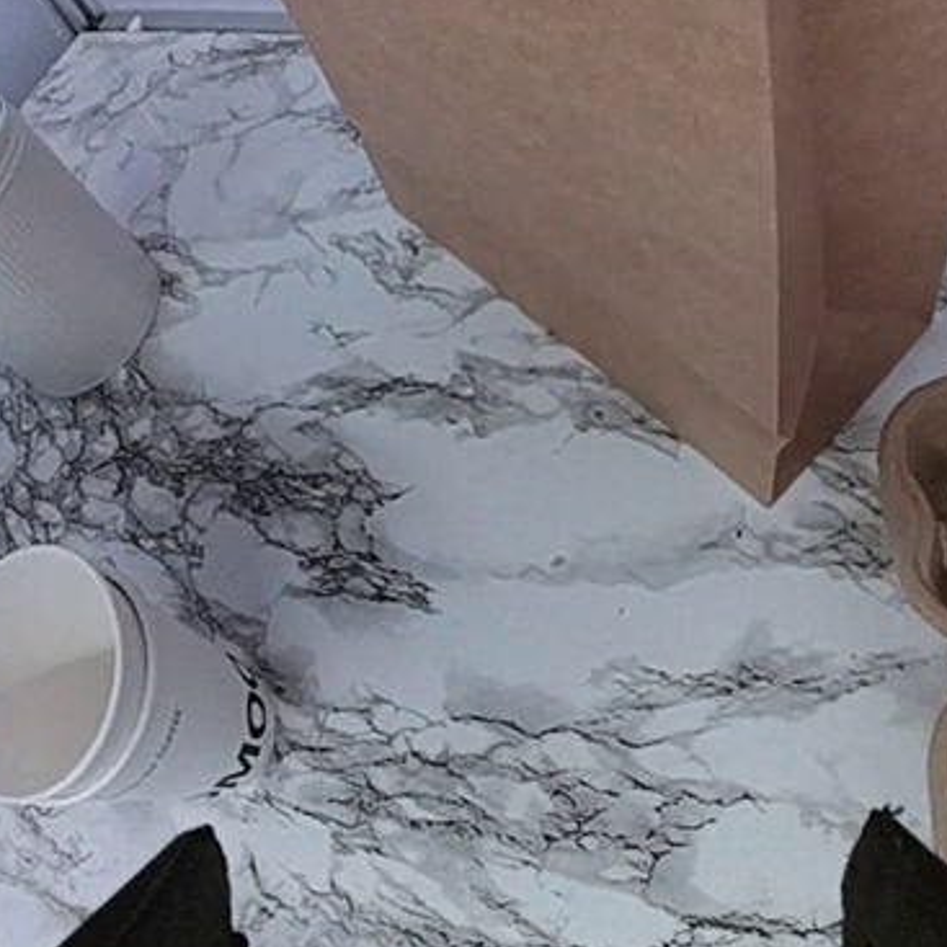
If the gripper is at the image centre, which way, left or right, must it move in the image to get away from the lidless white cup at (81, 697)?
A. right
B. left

A. right

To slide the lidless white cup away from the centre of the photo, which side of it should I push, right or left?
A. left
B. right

B. right

